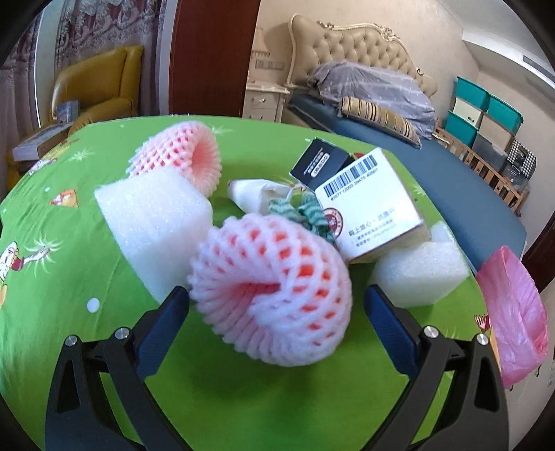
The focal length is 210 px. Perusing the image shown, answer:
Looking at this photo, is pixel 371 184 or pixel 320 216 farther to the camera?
pixel 320 216

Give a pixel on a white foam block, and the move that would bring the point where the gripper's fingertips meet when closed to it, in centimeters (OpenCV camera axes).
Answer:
[156, 222], offset (-5.7, -3.9, -4.1)

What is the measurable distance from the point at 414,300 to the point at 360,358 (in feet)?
0.20

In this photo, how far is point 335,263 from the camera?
9.0 centimetres

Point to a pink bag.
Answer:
[513,312]

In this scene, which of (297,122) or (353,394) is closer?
(353,394)

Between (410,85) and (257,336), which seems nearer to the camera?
(257,336)

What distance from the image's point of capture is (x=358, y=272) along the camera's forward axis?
0.554 ft

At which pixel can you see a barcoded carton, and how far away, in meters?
(371, 205), 0.106 meters

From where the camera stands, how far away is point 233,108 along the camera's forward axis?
2.206 feet

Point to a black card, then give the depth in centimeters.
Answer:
(319,163), 15.2 centimeters

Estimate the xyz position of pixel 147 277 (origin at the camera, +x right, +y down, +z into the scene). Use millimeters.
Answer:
(-66, 25, 93)

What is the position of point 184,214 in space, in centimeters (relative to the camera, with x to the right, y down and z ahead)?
(-4.4, -0.6, 9.5)

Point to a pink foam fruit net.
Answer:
(274, 295)

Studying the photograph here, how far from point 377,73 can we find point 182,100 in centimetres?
156.6

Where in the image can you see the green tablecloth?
(42,271)

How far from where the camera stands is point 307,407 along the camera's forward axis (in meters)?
0.09

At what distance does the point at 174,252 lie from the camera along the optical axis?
3.59 inches

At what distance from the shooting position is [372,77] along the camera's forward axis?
1.25 metres

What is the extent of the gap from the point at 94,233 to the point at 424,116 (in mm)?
2236

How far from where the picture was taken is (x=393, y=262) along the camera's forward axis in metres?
0.12

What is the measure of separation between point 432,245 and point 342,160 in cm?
9.3

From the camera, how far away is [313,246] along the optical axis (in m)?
0.09
